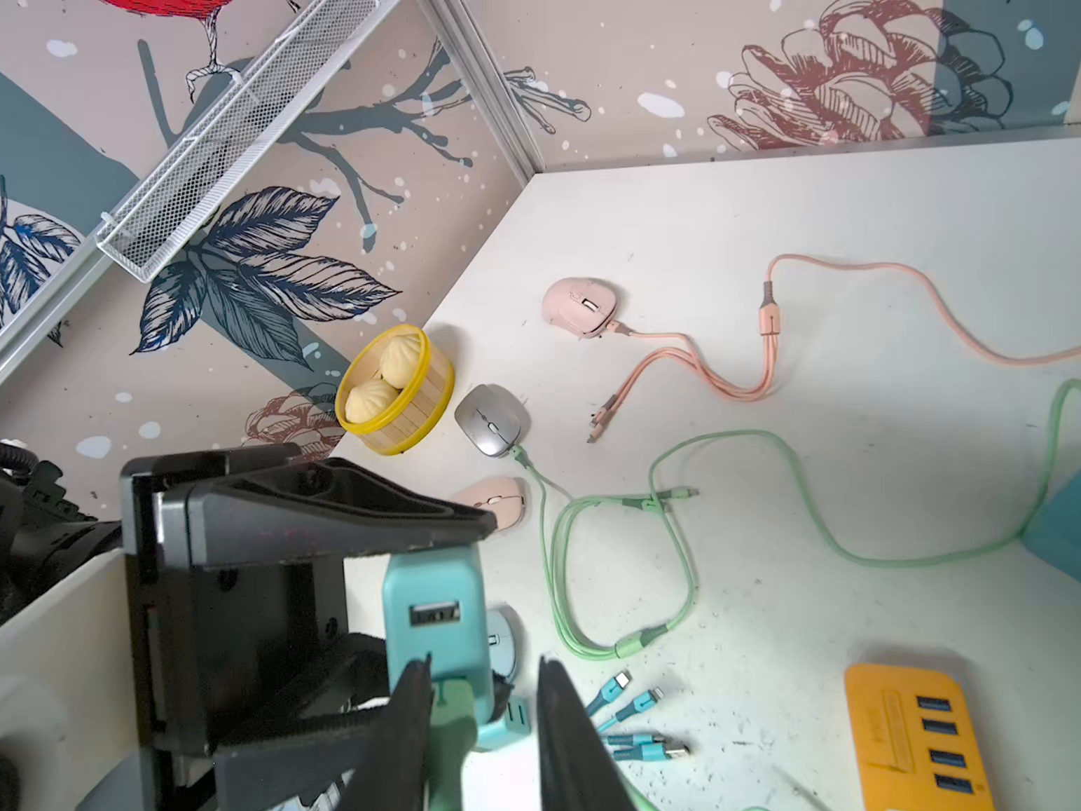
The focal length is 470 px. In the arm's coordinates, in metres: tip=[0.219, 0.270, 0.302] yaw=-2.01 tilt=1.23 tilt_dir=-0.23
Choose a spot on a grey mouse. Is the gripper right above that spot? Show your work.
Grey mouse: pixel (488, 420)
Going straight down, the gripper lands at: (735, 797)
Gap right in the picture: about -0.156 m
Gap up in the picture: about 0.325 m
Picture right, in the arm's axes = (cos(yaw), sin(yaw)) = (cos(-2.01), sin(-2.01)) = (-0.425, -0.905)
Picture up, in the arm's axes = (-sin(yaw), cos(yaw)) = (0.905, -0.425)
Move = gap right * picture right + gap up * picture up = -0.156 * (-0.425, -0.905) + 0.325 * (0.905, -0.425) = (0.360, 0.003) m
Goal = tip + move = (0.219, 0.270) + (0.360, 0.003) = (0.579, 0.273) m
Length of the move = sqrt(0.360^2 + 0.003^2) = 0.360 m
Lined up (within 0.02 m)? 0.360 >= 0.02, so no
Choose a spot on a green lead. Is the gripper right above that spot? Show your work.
Green lead: pixel (542, 480)
Going straight down, the gripper lands at: (735, 797)
Gap right in the picture: about -0.105 m
Gap up in the picture: about 0.244 m
Picture right, in the arm's axes = (cos(yaw), sin(yaw)) = (cos(-2.01), sin(-2.01)) = (-0.425, -0.905)
Picture up, in the arm's axes = (-sin(yaw), cos(yaw)) = (0.905, -0.425)
Move = gap right * picture right + gap up * picture up = -0.105 * (-0.425, -0.905) + 0.244 * (0.905, -0.425) = (0.265, -0.009) m
Goal = tip + move = (0.219, 0.270) + (0.265, -0.009) = (0.484, 0.261) m
Length of the move = sqrt(0.265^2 + (-0.009)^2) = 0.265 m
Lined up (within 0.02 m)? 0.265 >= 0.02, so no
